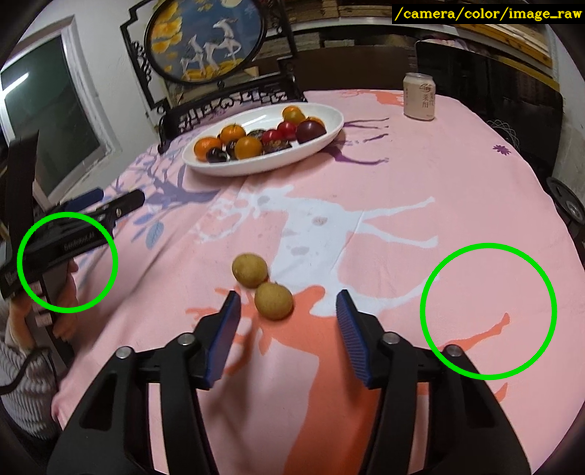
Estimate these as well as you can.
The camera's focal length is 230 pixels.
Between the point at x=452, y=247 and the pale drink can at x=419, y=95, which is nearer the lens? The point at x=452, y=247
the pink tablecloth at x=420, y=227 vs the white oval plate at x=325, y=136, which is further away The white oval plate
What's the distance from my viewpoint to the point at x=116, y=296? 18.2 cm
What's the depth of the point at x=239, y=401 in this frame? 10.7 cm
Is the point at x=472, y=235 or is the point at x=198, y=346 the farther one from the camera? The point at x=472, y=235
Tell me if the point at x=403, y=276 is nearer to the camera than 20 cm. Yes
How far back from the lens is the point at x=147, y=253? 21.7 cm
